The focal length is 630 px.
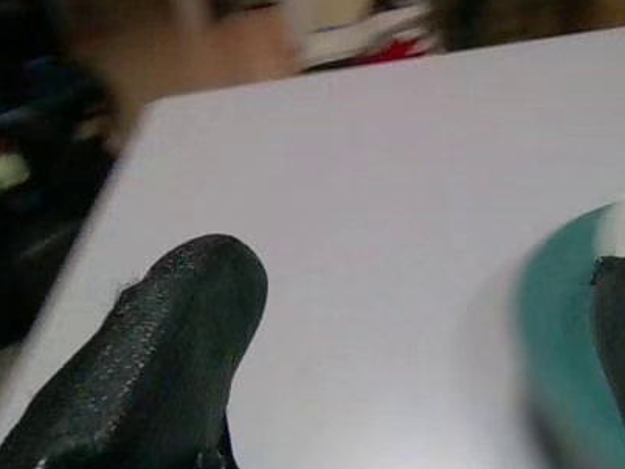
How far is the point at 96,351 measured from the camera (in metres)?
0.07

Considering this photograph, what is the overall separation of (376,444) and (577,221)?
154 millimetres

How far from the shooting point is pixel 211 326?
3.22 inches

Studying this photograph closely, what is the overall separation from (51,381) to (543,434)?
24.6 centimetres

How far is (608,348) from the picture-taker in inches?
3.69

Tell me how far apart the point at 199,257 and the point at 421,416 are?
0.737ft

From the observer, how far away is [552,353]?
0.26 m

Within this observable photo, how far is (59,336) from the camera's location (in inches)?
15.29

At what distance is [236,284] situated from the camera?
0.10 m

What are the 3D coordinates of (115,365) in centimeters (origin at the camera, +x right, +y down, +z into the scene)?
(-2.0, 1.3, 6.7)

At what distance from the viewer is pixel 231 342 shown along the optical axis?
0.09m

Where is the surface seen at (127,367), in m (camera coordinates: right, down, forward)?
(-0.018, 0.013, 0.066)

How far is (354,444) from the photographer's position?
283mm

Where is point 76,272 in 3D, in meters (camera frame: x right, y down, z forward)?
(-0.160, 0.026, 0.448)

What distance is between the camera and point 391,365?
1.043 feet

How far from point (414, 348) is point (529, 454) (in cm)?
8.2
